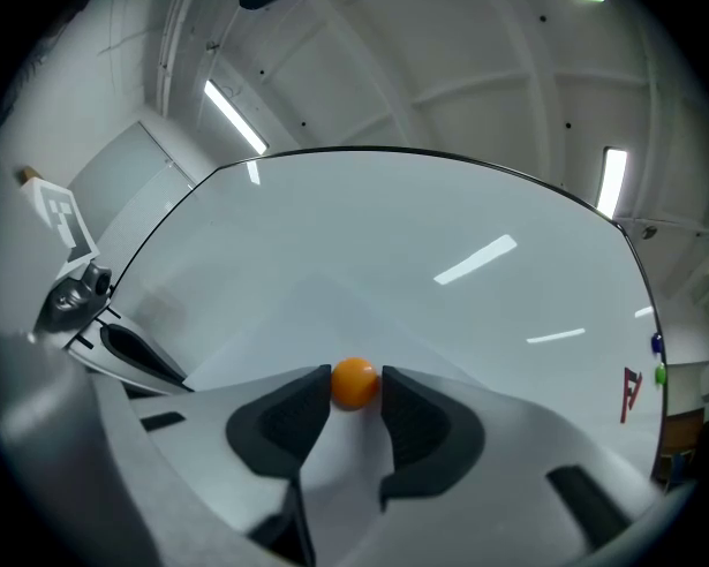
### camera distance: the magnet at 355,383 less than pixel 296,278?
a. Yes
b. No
a.

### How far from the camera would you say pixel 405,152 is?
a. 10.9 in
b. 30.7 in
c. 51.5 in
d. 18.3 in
a.

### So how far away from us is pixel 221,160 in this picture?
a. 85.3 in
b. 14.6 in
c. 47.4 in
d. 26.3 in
a.

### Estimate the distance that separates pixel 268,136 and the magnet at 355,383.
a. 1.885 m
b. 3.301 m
b.

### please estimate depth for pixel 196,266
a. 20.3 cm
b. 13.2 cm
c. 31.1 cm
a.

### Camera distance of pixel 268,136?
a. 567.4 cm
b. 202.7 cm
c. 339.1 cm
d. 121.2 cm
b.

